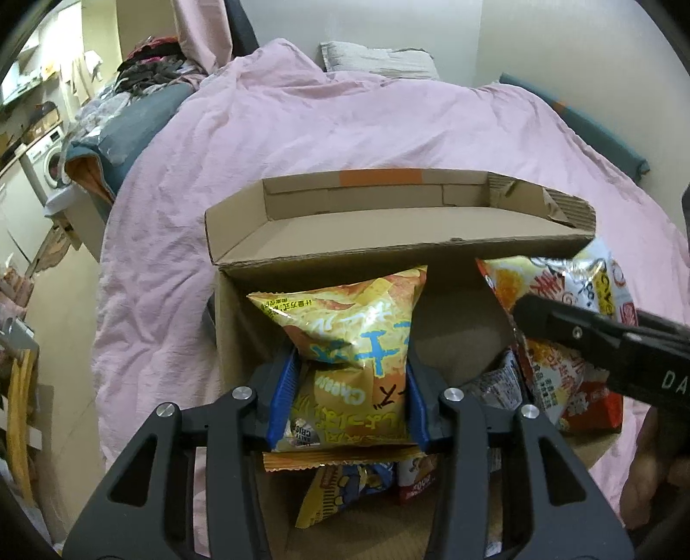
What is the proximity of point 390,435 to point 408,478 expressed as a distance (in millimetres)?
107

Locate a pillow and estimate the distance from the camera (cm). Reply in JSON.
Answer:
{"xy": [375, 58], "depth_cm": 101.5}

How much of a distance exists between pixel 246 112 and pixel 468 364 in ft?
2.067

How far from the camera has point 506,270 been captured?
0.385 feet

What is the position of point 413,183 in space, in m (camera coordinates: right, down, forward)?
(0.079, -0.110, 0.293)

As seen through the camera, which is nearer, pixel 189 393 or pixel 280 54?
pixel 189 393

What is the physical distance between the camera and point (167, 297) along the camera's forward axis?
0.862 ft

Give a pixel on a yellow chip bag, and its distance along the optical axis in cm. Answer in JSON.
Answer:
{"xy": [346, 310], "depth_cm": 9.7}

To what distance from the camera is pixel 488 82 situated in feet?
3.674

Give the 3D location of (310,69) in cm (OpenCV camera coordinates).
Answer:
(-11.7, -67.0, 66.1)

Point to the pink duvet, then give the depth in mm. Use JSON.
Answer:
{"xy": [346, 129], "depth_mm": 569}

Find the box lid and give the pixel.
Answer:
(388, 211)

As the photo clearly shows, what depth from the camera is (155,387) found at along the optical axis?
0.660ft

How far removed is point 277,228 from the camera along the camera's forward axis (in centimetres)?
22.0

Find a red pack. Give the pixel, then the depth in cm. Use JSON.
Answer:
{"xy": [414, 478], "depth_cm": 14.6}

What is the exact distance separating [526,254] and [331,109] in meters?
0.689

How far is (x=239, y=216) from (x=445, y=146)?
493mm

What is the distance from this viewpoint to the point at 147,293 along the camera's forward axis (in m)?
0.252

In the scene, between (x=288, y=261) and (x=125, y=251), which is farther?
(x=125, y=251)

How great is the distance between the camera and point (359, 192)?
0.288 metres

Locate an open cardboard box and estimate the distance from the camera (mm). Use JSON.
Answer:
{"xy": [388, 254], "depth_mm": 132}

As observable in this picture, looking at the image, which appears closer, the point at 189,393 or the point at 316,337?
the point at 316,337

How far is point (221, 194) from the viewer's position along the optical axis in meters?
0.349
